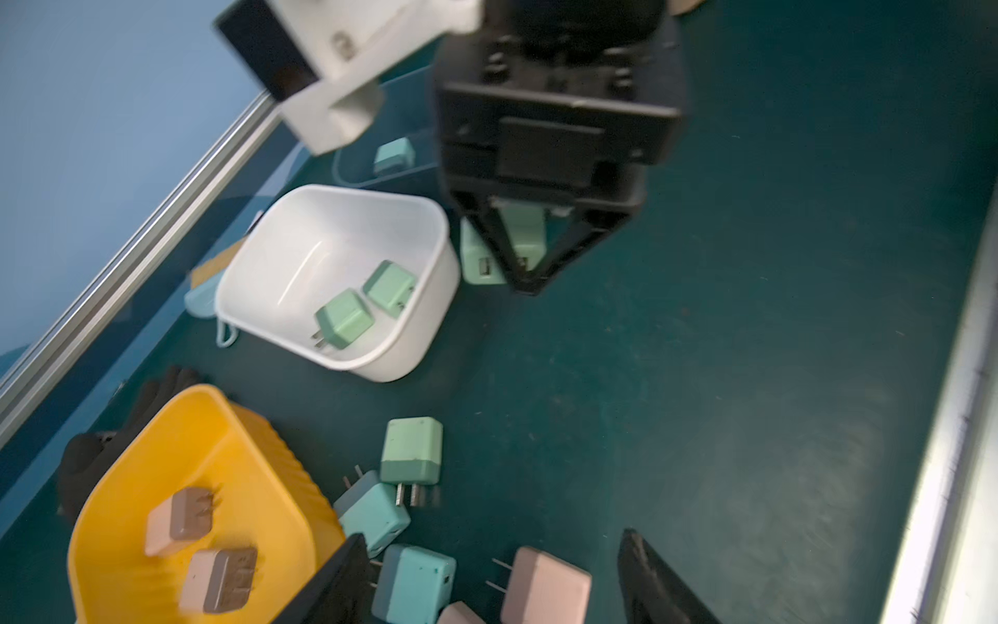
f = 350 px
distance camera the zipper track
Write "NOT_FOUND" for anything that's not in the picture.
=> NOT_FOUND
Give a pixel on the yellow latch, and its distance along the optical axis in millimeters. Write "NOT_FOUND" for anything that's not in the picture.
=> NOT_FOUND
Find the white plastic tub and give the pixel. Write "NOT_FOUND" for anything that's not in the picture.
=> (302,259)
